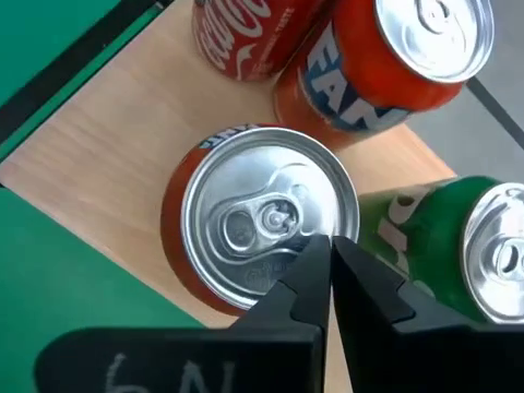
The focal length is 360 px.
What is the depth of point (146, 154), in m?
0.207
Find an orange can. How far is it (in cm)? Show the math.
Pixel: (262, 213)
Edges: (168, 262), (334, 153)
Span in pixels = √((334 − 168)² + (262 − 153)²) = 199 px
Actual span ≈ 6.3 cm
Distance from the camera = focal length × actual span ÷ span in pixels = 360 × 6.3 ÷ 199 = 11.4 cm
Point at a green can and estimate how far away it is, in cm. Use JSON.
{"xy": [490, 257], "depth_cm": 13.0}
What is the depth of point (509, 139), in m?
1.651
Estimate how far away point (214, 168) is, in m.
0.107
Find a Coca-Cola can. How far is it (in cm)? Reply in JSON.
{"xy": [245, 34], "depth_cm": 16.7}
